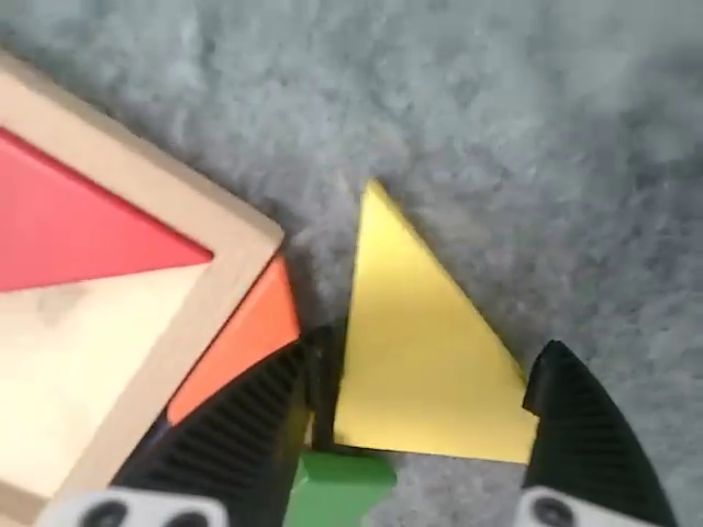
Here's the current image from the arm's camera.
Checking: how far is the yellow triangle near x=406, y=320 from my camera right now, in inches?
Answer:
4.6 inches
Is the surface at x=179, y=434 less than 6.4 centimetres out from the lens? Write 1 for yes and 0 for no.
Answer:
0
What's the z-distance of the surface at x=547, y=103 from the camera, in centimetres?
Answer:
9.9 centimetres
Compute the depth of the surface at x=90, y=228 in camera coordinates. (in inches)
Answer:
4.0 inches
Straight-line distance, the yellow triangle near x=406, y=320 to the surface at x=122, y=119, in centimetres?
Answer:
7.4 centimetres
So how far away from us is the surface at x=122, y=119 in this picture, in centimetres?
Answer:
10.1 centimetres
